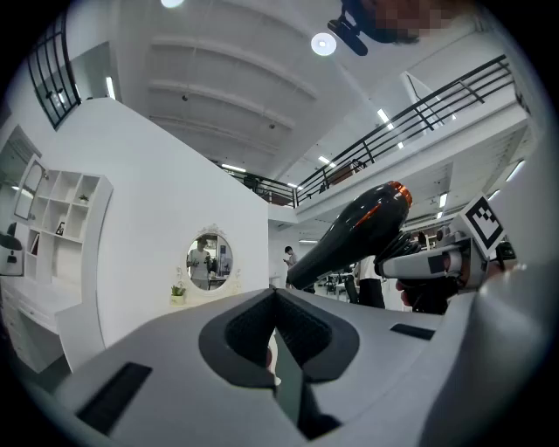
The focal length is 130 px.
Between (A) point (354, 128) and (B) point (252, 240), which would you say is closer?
(B) point (252, 240)

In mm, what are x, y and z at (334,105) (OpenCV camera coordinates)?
(1857, -3791, 3184)

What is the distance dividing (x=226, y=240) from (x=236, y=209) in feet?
1.297

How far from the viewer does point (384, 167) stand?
6.498 feet

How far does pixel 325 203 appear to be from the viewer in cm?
334.3

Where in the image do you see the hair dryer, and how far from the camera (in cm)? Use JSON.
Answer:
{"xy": [349, 237], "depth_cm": 17.3}

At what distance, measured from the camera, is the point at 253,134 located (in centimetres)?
460.7

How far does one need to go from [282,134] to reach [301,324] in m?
5.839

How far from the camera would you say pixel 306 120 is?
3983mm

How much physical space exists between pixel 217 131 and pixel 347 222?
6009 mm

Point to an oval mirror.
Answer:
(210, 259)

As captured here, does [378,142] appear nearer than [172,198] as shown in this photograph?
No

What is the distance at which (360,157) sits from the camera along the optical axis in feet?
9.618

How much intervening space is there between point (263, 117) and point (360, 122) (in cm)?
350.2

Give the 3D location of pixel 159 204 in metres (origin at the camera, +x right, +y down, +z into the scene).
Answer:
(-1.151, -0.179, 1.031)

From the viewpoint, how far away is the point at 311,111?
145.60 inches

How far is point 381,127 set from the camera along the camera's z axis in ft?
7.722

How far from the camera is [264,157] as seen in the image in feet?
18.796

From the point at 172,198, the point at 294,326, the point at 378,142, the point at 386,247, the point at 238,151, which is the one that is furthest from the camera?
the point at 238,151
